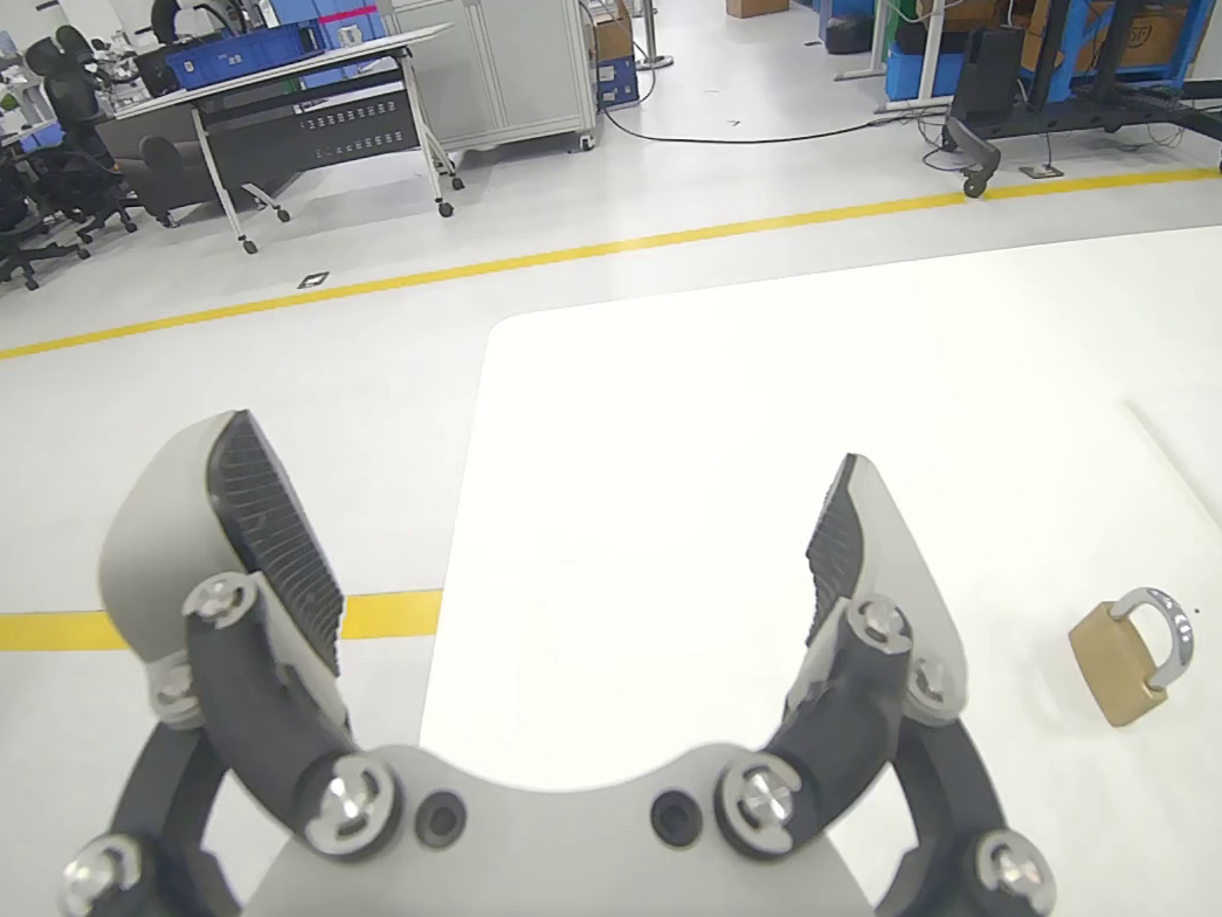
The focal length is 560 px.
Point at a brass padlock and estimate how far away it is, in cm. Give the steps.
Pixel: (1117, 664)
Endpoints: (1107, 601), (1166, 700)
Size in the image = √((1166 − 1107)² + (700 − 601)²) = 115 px
Actual size ≈ 4.4 cm
Depth = focal length × actual size ÷ size in the image = 560 × 4.4 ÷ 115 = 21.4 cm
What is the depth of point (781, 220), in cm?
199.6
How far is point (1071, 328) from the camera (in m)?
0.394
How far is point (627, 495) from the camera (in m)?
0.359
